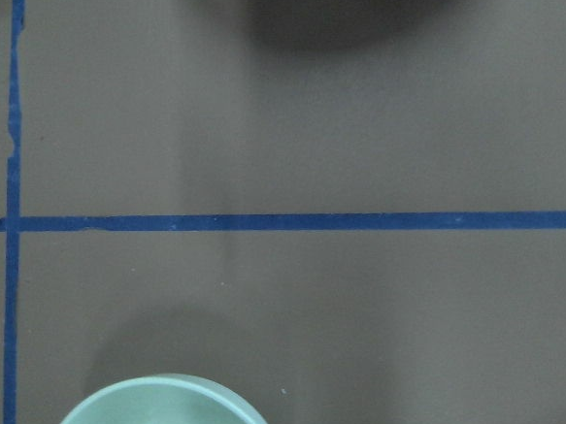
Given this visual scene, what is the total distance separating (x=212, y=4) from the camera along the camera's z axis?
0.285m

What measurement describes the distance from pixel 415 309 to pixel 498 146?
0.105m

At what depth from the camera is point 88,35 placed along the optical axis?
296 mm

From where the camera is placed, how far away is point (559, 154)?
0.253 m

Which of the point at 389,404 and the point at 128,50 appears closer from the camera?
the point at 389,404

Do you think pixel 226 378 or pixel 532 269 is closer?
pixel 532 269

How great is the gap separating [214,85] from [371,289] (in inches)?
6.23

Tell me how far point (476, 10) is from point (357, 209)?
0.134 metres

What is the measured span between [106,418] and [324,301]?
0.140 m

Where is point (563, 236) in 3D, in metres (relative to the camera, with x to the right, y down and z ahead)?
(0.156, 0.014, 0.251)

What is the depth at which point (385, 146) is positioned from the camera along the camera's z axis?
10.49 inches

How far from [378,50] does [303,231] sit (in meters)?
0.117

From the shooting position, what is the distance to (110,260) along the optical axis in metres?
0.287

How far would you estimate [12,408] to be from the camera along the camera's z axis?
292 mm

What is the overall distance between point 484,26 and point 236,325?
0.229 meters

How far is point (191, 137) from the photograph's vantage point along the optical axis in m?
0.283

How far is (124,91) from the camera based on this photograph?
291 millimetres

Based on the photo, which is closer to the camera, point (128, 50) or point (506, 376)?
point (506, 376)

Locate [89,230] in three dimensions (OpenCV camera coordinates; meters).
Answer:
(-0.125, 0.012, 0.290)

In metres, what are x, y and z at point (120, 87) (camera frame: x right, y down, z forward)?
(-0.105, -0.081, 0.291)

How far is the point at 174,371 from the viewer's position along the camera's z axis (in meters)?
0.278
